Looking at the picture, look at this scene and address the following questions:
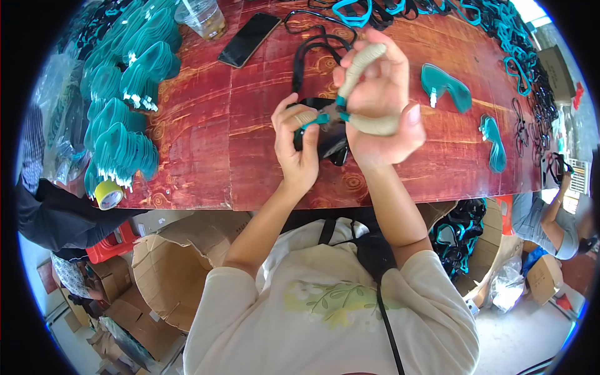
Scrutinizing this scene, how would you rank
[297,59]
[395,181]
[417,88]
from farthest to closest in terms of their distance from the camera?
[417,88] > [297,59] > [395,181]

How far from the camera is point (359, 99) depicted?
18.3cm

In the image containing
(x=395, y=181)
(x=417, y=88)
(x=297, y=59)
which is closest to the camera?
(x=395, y=181)

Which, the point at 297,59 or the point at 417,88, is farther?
the point at 417,88

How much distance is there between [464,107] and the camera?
12.26 inches

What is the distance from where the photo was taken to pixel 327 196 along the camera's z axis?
361 mm

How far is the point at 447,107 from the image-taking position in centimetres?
33.9

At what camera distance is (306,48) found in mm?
303

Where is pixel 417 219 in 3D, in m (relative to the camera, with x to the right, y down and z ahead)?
(0.174, 0.045, 0.278)

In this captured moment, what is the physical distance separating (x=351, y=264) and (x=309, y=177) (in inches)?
7.89

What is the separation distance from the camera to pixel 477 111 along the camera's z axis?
334 millimetres

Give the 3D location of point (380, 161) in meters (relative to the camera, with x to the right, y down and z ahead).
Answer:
(0.062, -0.027, 0.160)

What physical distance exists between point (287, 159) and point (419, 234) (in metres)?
0.249

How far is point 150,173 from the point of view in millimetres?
334

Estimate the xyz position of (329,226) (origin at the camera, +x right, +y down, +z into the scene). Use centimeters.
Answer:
(4.2, 7.7, 42.7)

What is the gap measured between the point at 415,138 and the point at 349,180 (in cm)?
23.8

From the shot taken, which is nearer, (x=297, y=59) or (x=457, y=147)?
(x=297, y=59)

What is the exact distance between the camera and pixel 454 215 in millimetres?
615

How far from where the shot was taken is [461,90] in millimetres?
301

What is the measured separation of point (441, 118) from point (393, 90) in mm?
304

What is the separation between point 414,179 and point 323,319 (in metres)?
0.312

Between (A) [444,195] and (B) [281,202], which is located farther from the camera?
(A) [444,195]

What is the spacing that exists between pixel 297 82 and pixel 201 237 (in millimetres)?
596
